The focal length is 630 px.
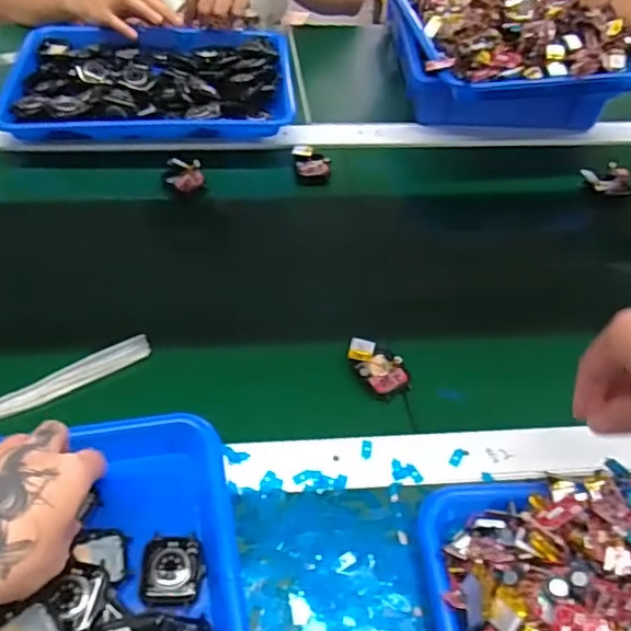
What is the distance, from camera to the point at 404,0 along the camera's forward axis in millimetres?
786

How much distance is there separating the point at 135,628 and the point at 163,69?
2.009ft

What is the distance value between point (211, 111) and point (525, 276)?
2.376 feet

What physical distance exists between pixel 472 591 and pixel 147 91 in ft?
1.978

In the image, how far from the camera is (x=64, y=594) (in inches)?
13.48

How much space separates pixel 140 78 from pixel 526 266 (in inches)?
30.67

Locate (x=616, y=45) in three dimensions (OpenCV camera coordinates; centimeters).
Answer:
(32.2, -28.9, 70.1)

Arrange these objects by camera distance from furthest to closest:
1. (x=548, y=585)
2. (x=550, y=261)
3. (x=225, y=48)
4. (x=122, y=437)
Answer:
(x=550, y=261), (x=225, y=48), (x=122, y=437), (x=548, y=585)

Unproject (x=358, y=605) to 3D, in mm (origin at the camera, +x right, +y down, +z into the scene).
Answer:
(27, 183, 389)

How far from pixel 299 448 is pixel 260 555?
0.086 metres

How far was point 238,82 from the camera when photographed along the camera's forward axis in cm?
72.6

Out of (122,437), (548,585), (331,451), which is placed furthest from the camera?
(331,451)

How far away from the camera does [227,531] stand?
0.391 m

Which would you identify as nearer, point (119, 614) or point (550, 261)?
point (119, 614)

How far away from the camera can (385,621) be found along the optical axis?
383 mm

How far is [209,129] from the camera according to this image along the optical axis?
27.44 inches

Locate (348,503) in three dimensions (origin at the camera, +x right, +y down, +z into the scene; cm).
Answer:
(2.3, 13.2, 43.6)

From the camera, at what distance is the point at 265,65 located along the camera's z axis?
2.471ft

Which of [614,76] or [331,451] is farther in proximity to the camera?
[614,76]

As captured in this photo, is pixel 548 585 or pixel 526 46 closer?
pixel 548 585

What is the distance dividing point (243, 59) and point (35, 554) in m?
0.629

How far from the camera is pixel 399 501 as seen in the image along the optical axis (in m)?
0.439

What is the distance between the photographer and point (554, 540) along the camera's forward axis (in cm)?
36.9
